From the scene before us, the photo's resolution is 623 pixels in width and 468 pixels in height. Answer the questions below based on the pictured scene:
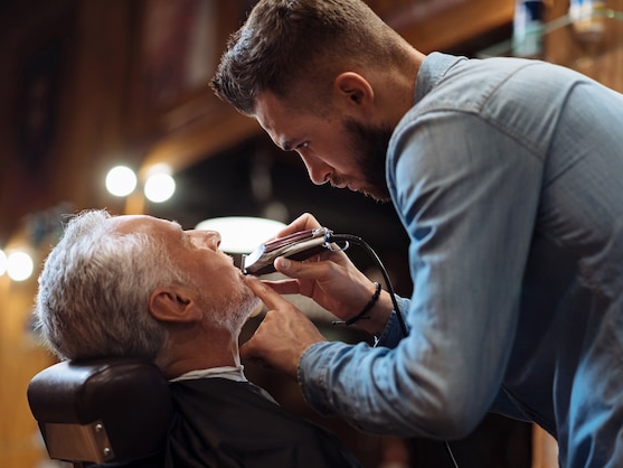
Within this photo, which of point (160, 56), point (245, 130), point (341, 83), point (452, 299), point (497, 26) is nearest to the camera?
point (452, 299)

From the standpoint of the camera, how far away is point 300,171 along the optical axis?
6.22m

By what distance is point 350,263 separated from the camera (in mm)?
1758

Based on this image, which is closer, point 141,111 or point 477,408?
point 477,408

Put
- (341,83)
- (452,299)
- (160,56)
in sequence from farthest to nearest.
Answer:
1. (160,56)
2. (341,83)
3. (452,299)

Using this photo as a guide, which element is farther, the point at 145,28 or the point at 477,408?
the point at 145,28

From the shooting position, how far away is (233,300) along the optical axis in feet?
6.28

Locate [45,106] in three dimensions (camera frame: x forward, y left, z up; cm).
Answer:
(696, 204, 97)

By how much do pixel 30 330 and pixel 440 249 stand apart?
18.6 feet

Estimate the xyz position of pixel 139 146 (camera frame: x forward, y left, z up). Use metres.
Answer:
(5.95, 1.13, 0.58)

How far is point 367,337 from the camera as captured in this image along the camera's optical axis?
5481 mm

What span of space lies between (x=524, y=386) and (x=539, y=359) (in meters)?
0.08

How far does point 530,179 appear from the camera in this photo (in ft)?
3.98

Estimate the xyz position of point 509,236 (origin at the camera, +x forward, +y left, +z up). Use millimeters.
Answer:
(1195, -263, -4)

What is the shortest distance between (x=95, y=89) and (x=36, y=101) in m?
0.83

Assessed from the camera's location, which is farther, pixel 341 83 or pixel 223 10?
pixel 223 10

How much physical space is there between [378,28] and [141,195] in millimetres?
4385

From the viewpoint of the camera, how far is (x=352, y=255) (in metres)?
6.43

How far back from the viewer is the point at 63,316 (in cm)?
178

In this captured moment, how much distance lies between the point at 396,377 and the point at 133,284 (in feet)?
2.58

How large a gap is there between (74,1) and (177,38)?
62.5 inches

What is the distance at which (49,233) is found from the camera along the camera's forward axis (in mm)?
6477

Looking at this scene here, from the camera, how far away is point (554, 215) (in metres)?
1.24
